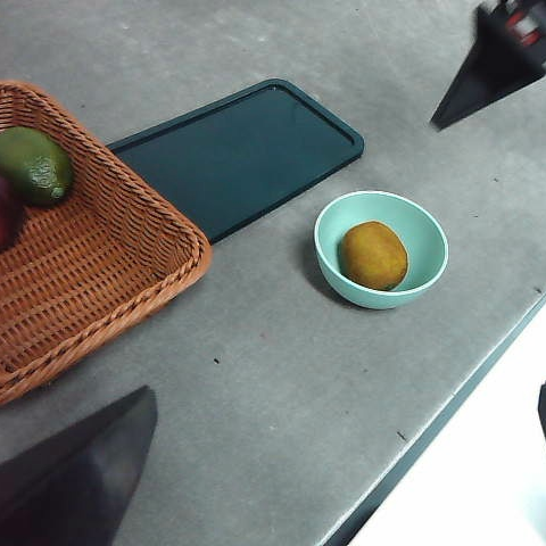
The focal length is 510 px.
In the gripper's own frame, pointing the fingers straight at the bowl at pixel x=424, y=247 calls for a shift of 7.0 cm to the right and 7.7 cm down.
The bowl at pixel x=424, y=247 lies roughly 37.6 cm from the fingertips.
